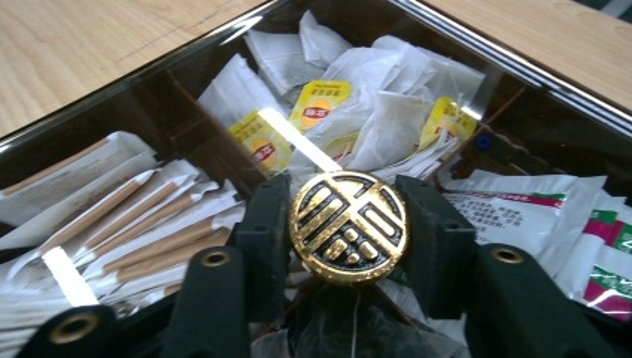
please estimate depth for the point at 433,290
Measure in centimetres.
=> 7.5cm
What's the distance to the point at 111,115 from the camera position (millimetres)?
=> 150mm
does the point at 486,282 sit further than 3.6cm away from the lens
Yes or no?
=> yes
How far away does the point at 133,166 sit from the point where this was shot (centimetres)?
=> 14.5cm
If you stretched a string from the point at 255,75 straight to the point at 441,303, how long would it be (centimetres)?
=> 13.8cm
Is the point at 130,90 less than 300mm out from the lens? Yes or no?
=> yes
